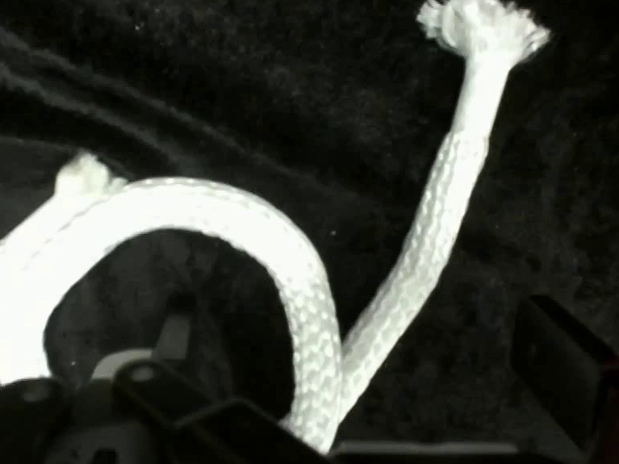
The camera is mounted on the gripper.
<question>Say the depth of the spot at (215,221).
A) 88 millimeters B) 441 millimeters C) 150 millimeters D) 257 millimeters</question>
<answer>C)</answer>
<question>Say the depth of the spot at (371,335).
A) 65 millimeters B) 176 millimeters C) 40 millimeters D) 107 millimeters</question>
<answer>B)</answer>
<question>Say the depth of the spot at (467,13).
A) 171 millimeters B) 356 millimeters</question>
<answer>A)</answer>
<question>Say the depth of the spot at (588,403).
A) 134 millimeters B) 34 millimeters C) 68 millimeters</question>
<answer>A)</answer>
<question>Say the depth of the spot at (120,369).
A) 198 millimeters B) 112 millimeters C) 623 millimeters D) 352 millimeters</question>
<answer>B)</answer>
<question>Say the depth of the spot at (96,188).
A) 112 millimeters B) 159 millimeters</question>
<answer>B)</answer>
